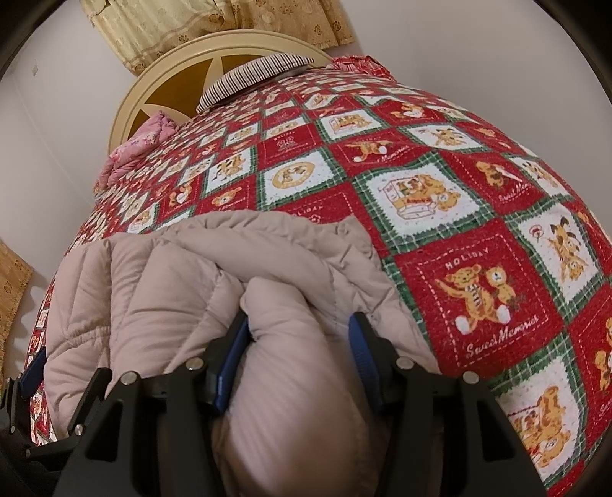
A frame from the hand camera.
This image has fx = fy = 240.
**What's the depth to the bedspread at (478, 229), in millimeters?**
119 millimeters.

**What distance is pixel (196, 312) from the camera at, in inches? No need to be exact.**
4 inches.

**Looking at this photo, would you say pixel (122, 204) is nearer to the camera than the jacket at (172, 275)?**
No.

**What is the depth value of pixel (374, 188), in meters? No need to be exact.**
0.18 meters.

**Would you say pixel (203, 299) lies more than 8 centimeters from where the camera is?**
Yes.

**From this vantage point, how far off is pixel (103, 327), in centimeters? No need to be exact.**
11 centimeters.

